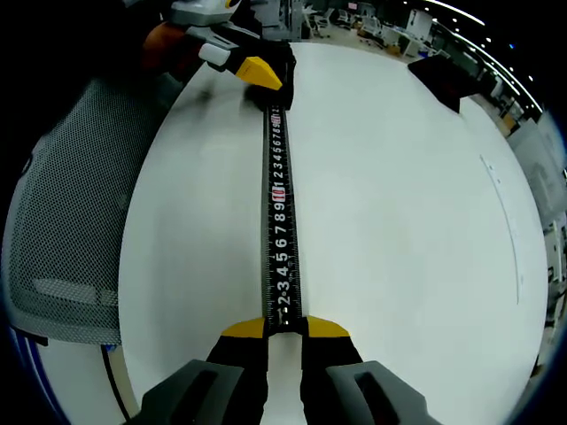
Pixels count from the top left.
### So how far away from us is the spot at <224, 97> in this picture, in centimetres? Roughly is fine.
approx. 22cm

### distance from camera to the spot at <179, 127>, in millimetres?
approx. 202mm

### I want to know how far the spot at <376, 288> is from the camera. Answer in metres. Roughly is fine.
approx. 0.13m

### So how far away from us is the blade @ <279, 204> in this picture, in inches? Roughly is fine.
approx. 5in

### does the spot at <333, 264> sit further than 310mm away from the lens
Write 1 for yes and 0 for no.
0

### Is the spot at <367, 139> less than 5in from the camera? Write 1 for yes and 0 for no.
0

